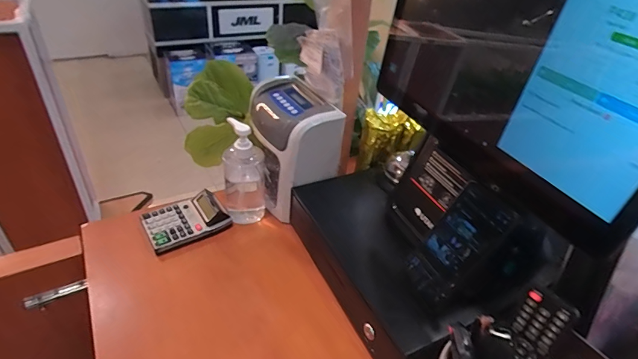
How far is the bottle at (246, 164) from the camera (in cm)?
68.5
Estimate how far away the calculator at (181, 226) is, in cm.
67.9
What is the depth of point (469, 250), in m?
0.461
